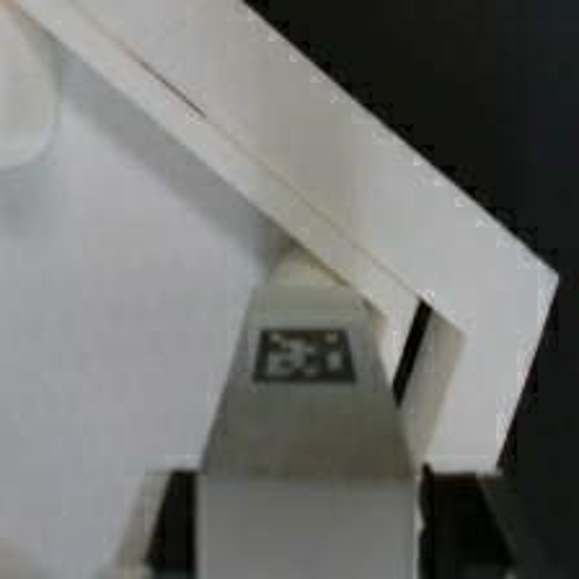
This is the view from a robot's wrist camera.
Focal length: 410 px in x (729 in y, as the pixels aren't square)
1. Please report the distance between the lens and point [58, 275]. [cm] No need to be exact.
15 centimeters.
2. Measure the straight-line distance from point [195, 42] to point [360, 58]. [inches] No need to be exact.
2 inches.
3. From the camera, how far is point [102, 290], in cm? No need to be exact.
15 centimeters.
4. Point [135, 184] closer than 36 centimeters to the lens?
Yes.
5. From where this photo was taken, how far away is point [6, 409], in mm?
161 millimeters.
